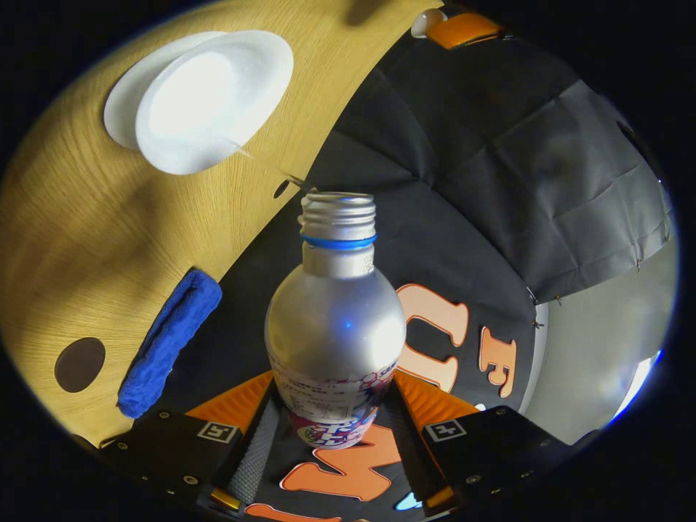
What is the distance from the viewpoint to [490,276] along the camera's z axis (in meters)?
0.641

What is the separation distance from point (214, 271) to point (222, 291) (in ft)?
0.214

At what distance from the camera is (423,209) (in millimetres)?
577

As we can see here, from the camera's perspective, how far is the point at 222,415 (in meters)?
0.068

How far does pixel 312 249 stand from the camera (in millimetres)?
77

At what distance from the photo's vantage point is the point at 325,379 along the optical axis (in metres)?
0.072

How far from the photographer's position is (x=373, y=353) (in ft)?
0.242

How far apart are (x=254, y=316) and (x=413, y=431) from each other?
1.185 ft

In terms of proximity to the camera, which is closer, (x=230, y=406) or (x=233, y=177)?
(x=230, y=406)

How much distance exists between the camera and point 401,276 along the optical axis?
0.524 meters

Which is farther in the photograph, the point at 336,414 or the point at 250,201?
the point at 250,201

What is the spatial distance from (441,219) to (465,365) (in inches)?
17.36

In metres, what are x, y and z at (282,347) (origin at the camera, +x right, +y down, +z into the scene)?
(-0.023, 0.035, 0.076)

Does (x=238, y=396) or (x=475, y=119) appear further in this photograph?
(x=475, y=119)

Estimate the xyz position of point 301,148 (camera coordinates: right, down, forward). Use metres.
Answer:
(-0.079, -0.227, 0.359)

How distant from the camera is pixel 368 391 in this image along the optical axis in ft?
0.265

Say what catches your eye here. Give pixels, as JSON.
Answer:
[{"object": "cup", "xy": [215, 98]}, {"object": "silver water bottle", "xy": [334, 326]}, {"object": "coaster", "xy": [79, 365]}]

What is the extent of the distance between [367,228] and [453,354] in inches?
21.51
